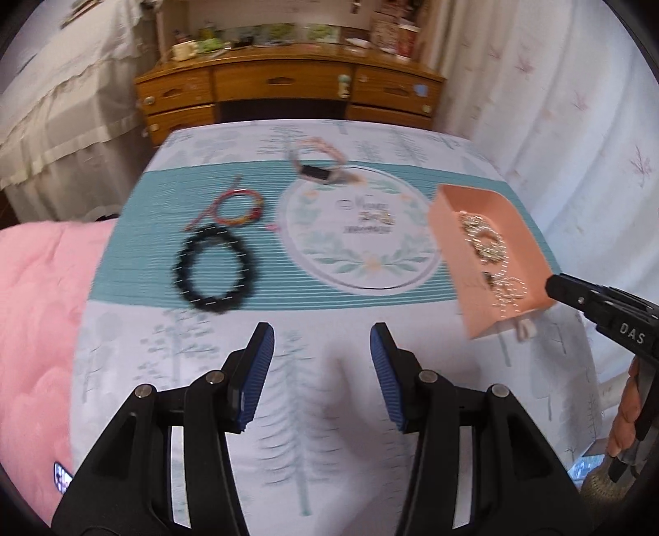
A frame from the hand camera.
Prompt: the depth at the pink watch @ (319, 165)? Round it. Spell it out.
Response: thirty-five centimetres

Prompt: How much distance separates the camera from the spot at pixel (397, 285)? Round it. Spell it out.
Response: twenty-four centimetres

Prompt: Determine whether the spot at pixel (314, 87) or the spot at pixel (340, 285) is closer to the camera.
Response: the spot at pixel (340, 285)

Prompt: Quick sanity check: the spot at pixel (115, 311) more than 10 centimetres out from the camera? Answer yes or no.
Response: yes

Prompt: Give an estimate of the distance between the spot at pixel (156, 88) and the pink watch @ (319, 165). Round it. Spell it out.
Response: eighty-five centimetres

Prompt: Measure how much further back the spot at pixel (156, 88) is relative to the spot at pixel (463, 443). Round it. Spell it out.
Response: forty-eight centimetres

Prompt: What distance is the spot at pixel (322, 101) from the camera at? Round it. Spell it out.
Response: seventy-eight centimetres

Prompt: Any idea how far the spot at pixel (115, 311) is from the spot at pixel (397, 285)? Round it. Spell it out.
Response: thirty centimetres

